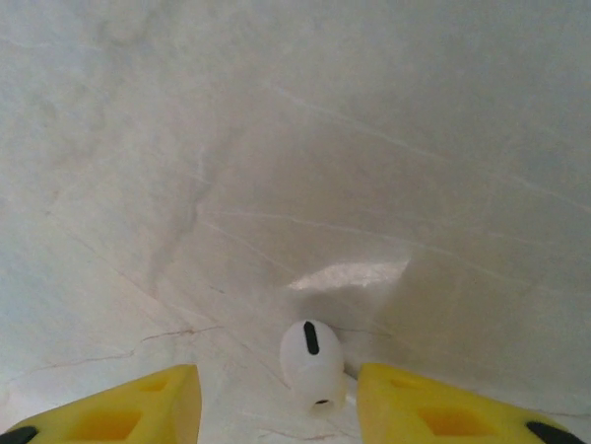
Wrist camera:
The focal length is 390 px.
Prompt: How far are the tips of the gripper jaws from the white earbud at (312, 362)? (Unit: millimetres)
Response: 11 millimetres

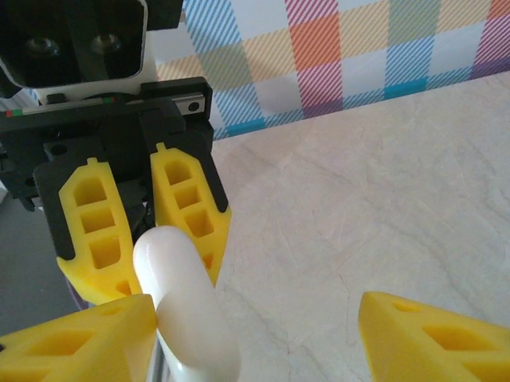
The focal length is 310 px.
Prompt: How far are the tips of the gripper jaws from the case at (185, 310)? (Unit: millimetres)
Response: 21 millimetres

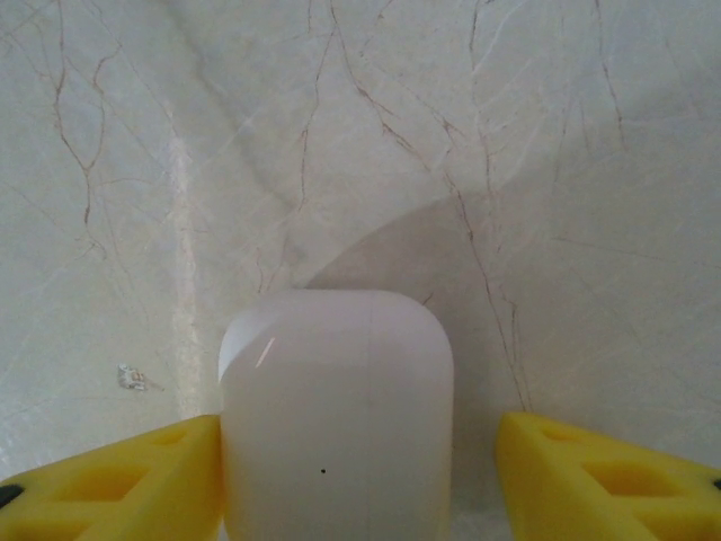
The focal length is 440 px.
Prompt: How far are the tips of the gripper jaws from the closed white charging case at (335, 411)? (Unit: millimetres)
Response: 20 millimetres

